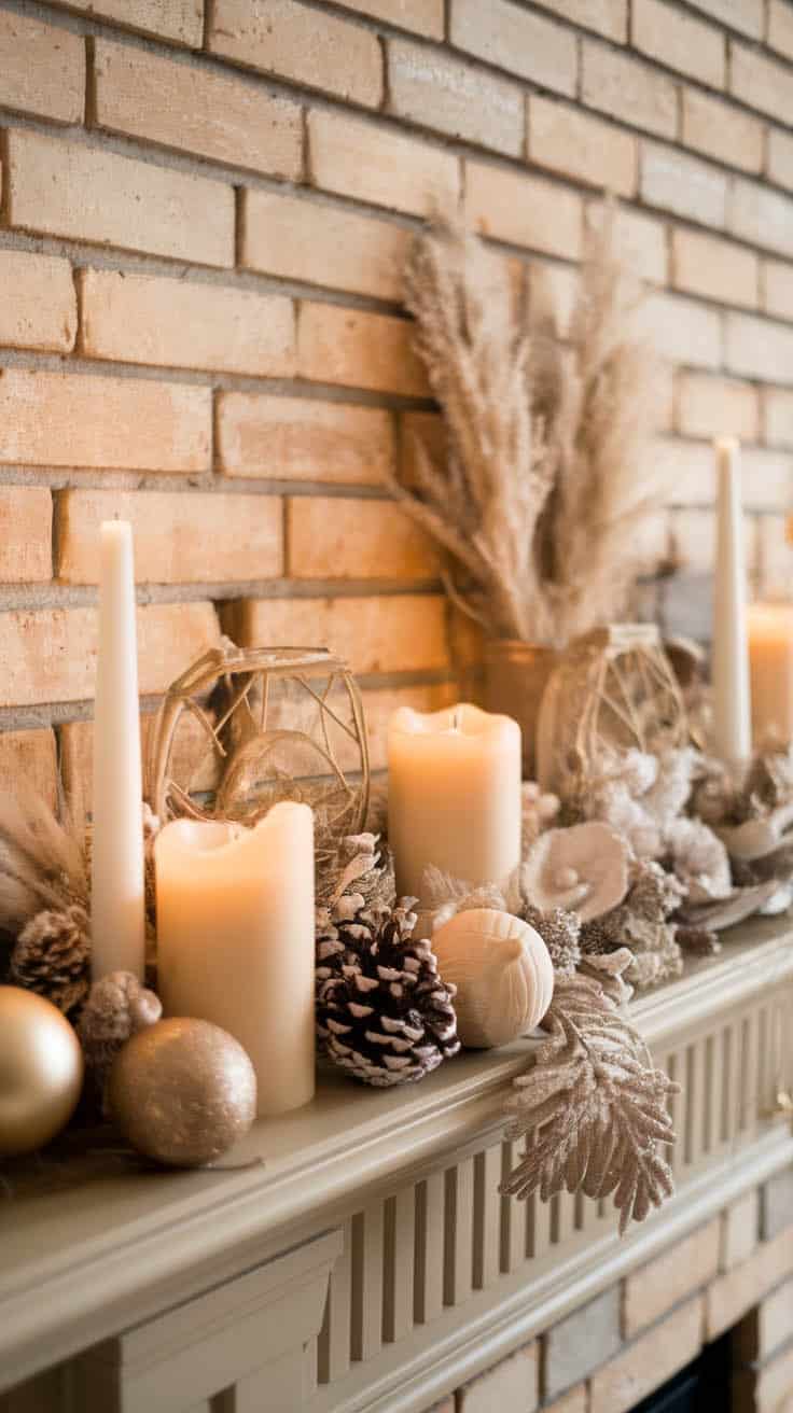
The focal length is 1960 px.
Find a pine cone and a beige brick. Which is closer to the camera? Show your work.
Pine cone: pixel (381, 996), depth ~ 99.4 cm
Beige brick: pixel (172, 535), depth ~ 122.1 cm
Comparison: 99.4 < 122.1
Closer: pine cone
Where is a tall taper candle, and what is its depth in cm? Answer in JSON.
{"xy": [116, 766], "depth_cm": 98.1}
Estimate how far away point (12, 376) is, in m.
1.119
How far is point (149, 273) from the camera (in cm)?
119.2
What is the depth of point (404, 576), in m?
1.410
